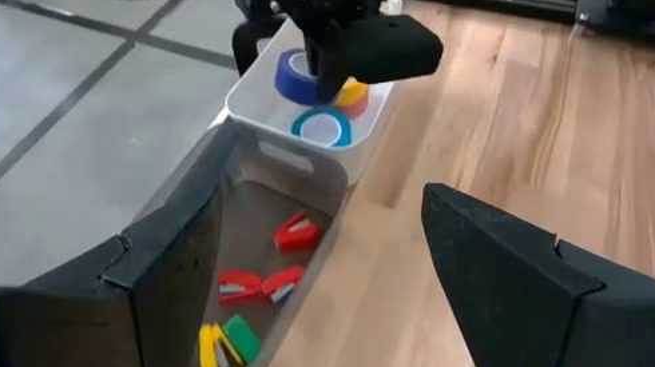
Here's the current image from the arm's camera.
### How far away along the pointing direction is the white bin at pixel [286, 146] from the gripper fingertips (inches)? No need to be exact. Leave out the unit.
11

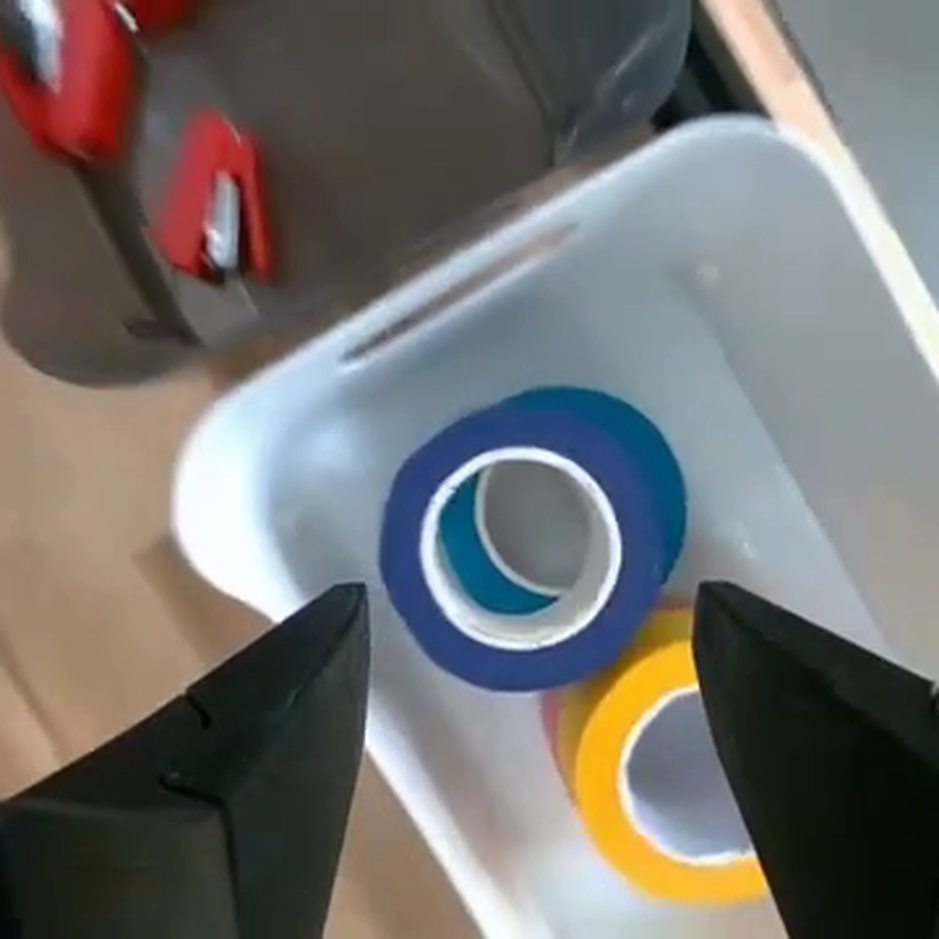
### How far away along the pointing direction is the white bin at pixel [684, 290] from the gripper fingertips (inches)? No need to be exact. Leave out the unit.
5

